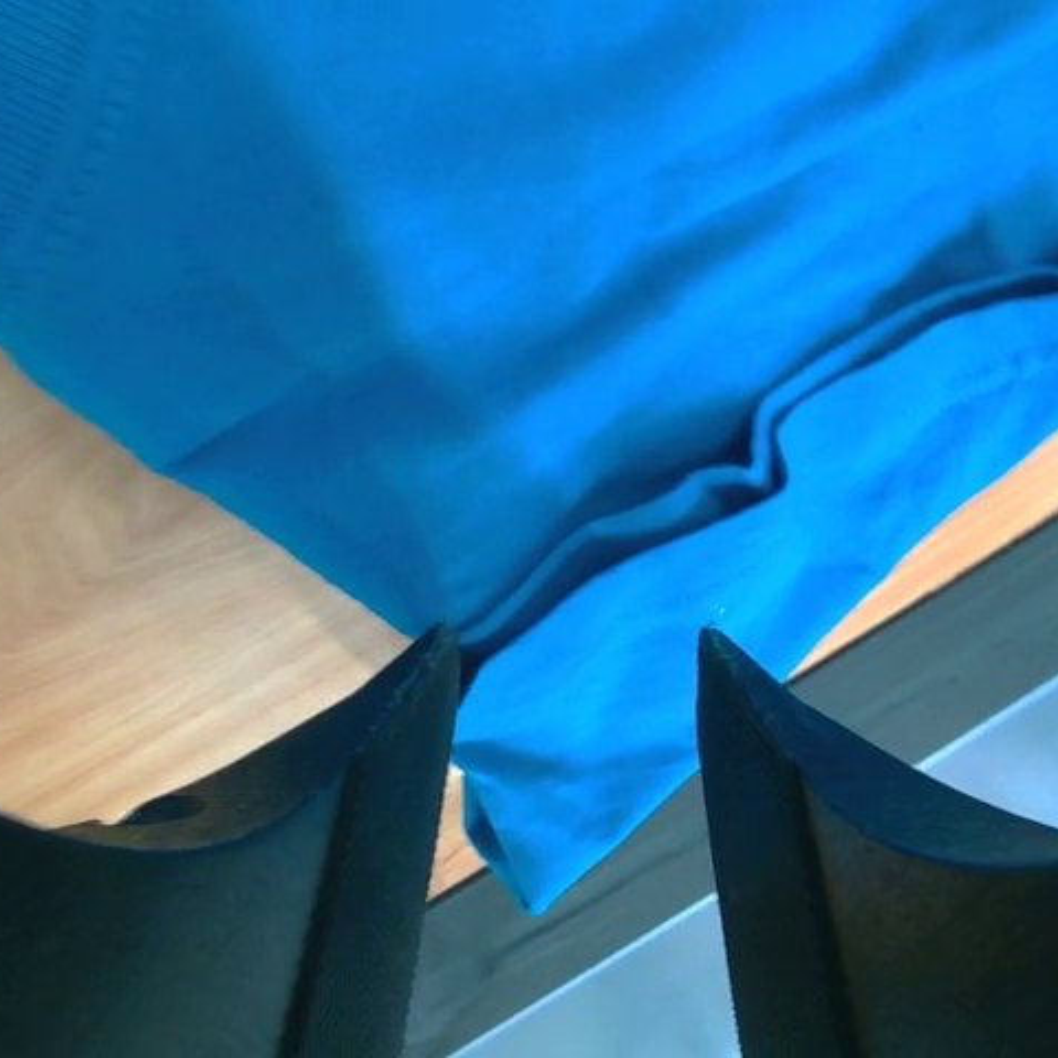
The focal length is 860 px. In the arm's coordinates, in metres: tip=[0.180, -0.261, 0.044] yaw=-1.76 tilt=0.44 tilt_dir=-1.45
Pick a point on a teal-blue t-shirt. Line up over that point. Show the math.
Teal-blue t-shirt: pixel (598, 329)
Spot straight below the gripper: (550, 610)
Offset right in the image ≈ 0.017 m
Offset up in the image ≈ 0.045 m
Image right, in the arm's axes = (cos(yaw), sin(yaw)) = (cos(-1.76), sin(-1.76)) = (-0.188, -0.982)
Image up, in the arm's axes = (-sin(yaw), cos(yaw)) = (0.982, -0.188)
Move = offset right × image right + offset up × image up = 0.017 × (-0.188, -0.982) + 0.045 × (0.982, -0.188) = (0.041, -0.025) m
Goal = tip + move = (0.180, -0.261) + (0.041, -0.025) = (0.221, -0.286) m
Distance to move = √(0.041² + (-0.025)²) = 0.048 m
Lined up before the move (within 0.02 m)? 0.048 ≥ 0.02, so no
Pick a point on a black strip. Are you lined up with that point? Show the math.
Black strip: pixel (966, 651)
Spot straight below the gripper: (550, 610)
Offset right in the image ≈ 0.172 m
Offset up in the image ≈ -0.123 m
Image right, in the arm's axes = (cos(yaw), sin(yaw)) = (cos(-1.76), sin(-1.76)) = (-0.188, -0.982)
Image up, in the arm's axes = (-sin(yaw), cos(yaw)) = (0.982, -0.188)
Move = offset right × image right + offset up × image up = 0.172 × (-0.188, -0.982) + (-0.123) × (0.982, -0.188) = (-0.153, -0.146) m
Goal = tip + move = (0.180, -0.261) + (-0.153, -0.146) = (0.027, -0.407) m
Distance to move = √((-0.153)² + (-0.146)²) = 0.211 m
Lined up (within 0.02 m)? 0.211 ≥ 0.02, so no
